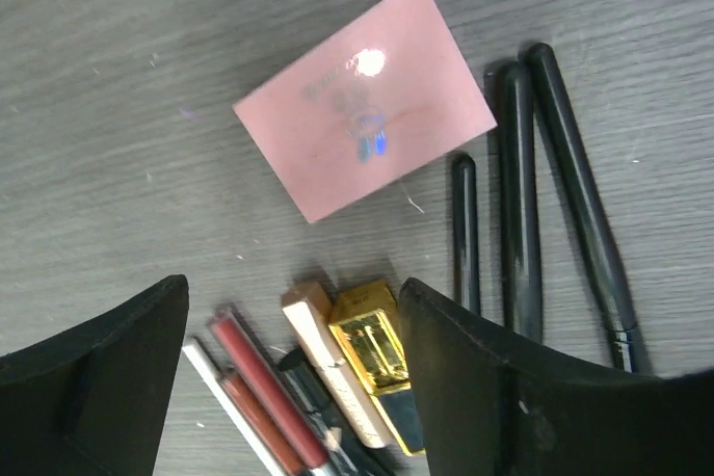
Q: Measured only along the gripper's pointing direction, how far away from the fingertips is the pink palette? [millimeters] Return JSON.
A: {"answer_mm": 45}
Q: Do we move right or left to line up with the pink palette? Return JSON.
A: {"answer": "right"}
